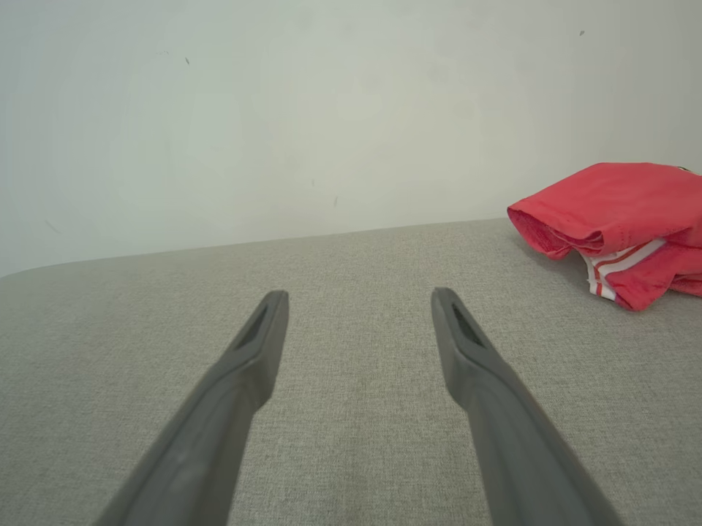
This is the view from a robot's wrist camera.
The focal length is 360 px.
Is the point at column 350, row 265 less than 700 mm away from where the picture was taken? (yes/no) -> Yes.
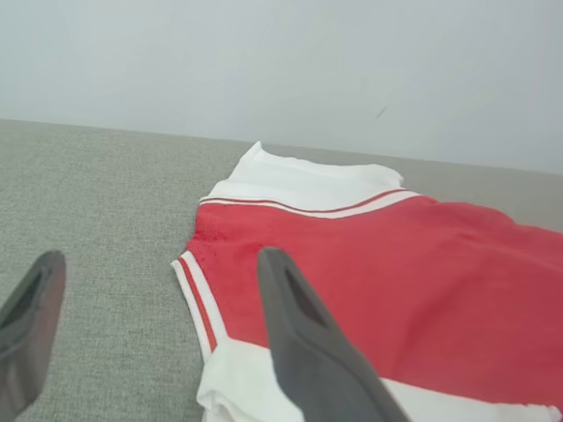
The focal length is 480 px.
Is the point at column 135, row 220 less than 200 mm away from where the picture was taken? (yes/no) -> No.
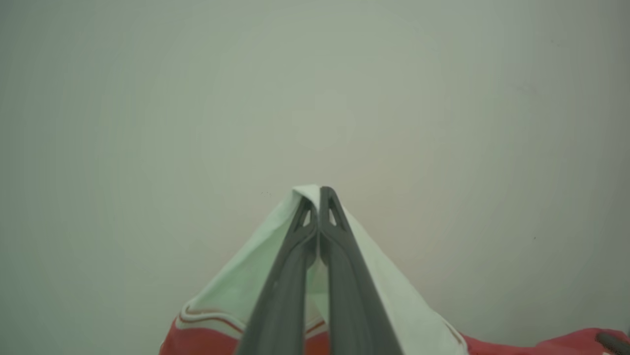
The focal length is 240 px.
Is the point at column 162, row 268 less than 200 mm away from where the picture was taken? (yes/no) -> No.
